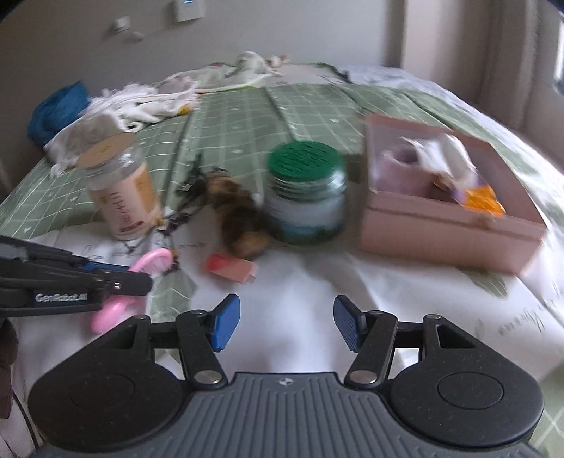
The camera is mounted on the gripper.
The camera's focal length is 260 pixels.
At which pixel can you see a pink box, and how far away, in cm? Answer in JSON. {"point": [448, 226], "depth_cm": 18.8}
